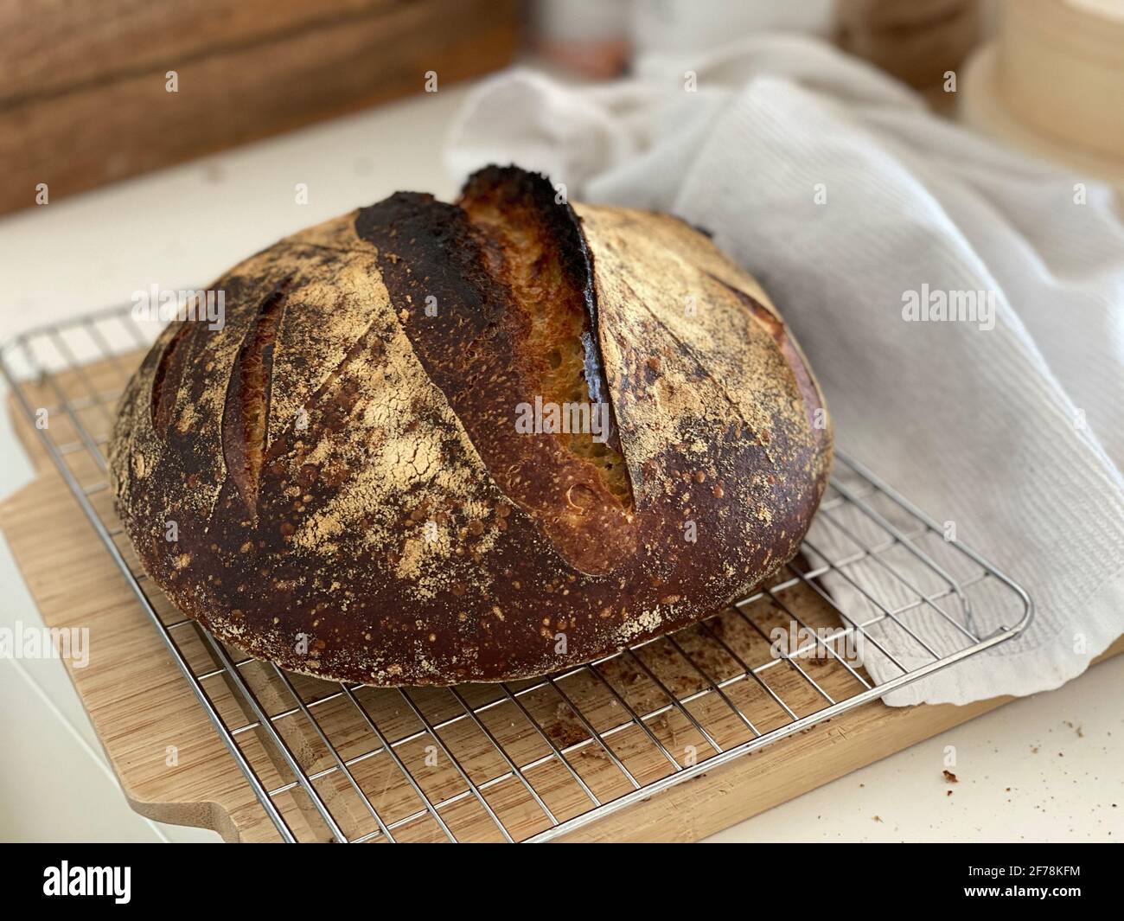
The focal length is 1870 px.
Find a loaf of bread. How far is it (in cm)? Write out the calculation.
Location: (470, 442)
Edges: (116, 482), (819, 397)
Span in pixels = √((819 - 116)² + (482 - 397)²) = 708 px
Actual span ≈ 24.0 cm
Depth = focal length × actual span / span in pixels = 1870 × 24.0 / 708 = 63.4 cm
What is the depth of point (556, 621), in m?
0.62
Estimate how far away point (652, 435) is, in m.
0.64
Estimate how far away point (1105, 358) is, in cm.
74.1
